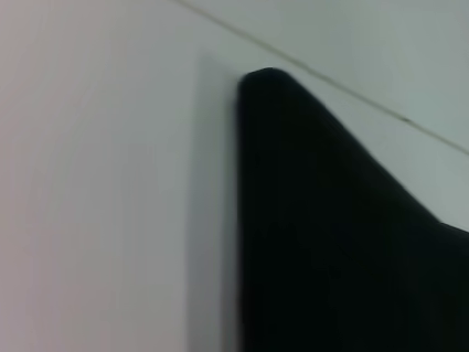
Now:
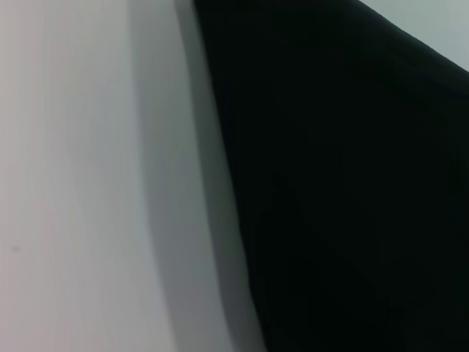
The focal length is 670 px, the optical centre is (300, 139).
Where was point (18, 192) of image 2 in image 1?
[128, 251]
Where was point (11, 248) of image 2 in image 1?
[124, 289]
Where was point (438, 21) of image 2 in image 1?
[394, 155]
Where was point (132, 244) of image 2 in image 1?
[190, 298]
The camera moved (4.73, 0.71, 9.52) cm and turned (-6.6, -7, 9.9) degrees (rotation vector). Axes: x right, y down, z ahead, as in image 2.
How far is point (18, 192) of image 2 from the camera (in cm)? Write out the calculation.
Match in image 1: (128, 251)
Lens distortion: small
With the camera's turn undone = (128, 251) rotated by (6.6, 7, -9.9) degrees = (229, 191)
Parallax in x = 229 - 18 = 211 px
Pixels from centre = 229 - 300 = -71 px
Depth = (focal length * move right - pixels from centre * move ahead) / parallax = (670 * 4.73 - (-71) * 9.52) / 211 = (3169.1 - (-675.92)) / 211 = 3845.02 / 211 = 18.2 cm
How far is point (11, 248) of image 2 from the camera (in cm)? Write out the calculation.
Match in image 1: (124, 289)
Lens distortion: small
With the camera's turn undone = (124, 289) rotated by (6.6, 7, -9.9) degrees = (232, 227)
Parallax in x = 232 - 11 = 221 px
Pixels from centre = 232 - 300 = -68 px
Depth = (focal length * move right - pixels from centre * move ahead) / parallax = (670 * 4.73 - (-68) * 9.52) / 221 = (3169.1 - (-647.36)) / 221 = 3816.46 / 221 = 17.3 cm
